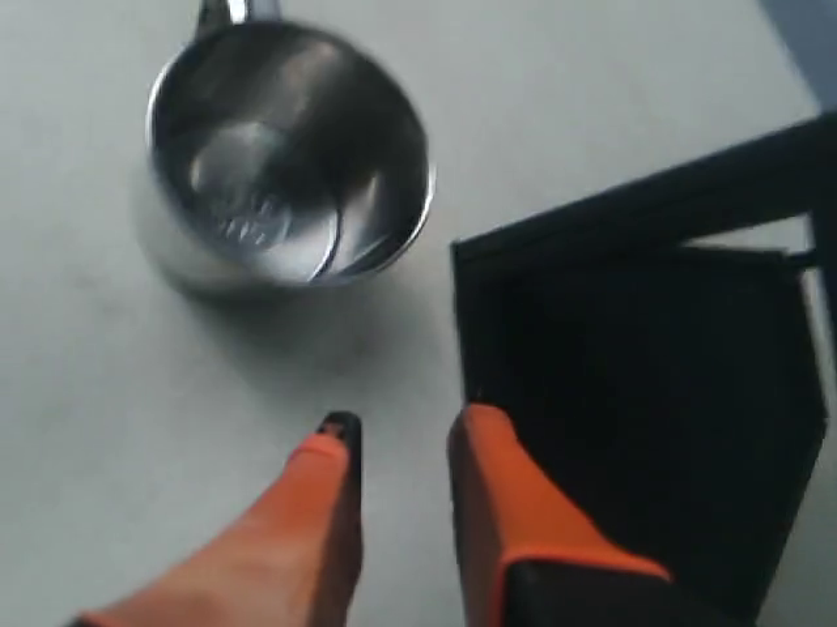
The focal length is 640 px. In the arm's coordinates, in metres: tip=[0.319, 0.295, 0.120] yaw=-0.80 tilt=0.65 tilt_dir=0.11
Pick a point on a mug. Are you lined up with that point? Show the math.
Mug: pixel (289, 149)
Going straight down, the gripper lands at: (255, 419)
Gap right in the image ≈ 0.004 m
Gap up in the image ≈ 0.098 m
Image right, in the arm's axes = (cos(yaw), sin(yaw)) = (cos(-0.80), sin(-0.80)) = (0.697, -0.717)
Image up, in the arm's axes = (-sin(yaw), cos(yaw)) = (0.717, 0.697)
Move = gap right × image right + gap up × image up = 0.004 × (0.697, -0.717) + 0.098 × (0.717, 0.697) = (0.073, 0.065) m
Target = tip + move = (0.319, 0.295) + (0.073, 0.065) = (0.392, 0.360) m
Distance to move = √(0.073² + 0.065²) = 0.098 m
Lined up (within 0.02 m)? 0.098 ≥ 0.02, so no
